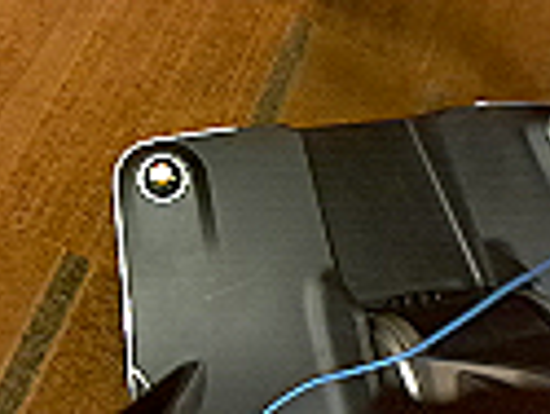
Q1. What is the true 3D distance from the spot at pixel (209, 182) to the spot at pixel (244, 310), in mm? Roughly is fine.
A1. Around 146 millimeters

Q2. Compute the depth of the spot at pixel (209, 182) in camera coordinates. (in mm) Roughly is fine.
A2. Around 450 millimeters

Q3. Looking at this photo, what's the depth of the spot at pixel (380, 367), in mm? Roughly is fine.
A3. Around 370 millimeters

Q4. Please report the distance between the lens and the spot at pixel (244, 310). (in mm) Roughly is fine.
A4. Around 419 millimeters

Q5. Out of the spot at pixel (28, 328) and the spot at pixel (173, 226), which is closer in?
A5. The spot at pixel (173, 226)

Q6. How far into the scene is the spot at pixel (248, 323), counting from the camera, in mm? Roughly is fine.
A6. Around 416 millimeters

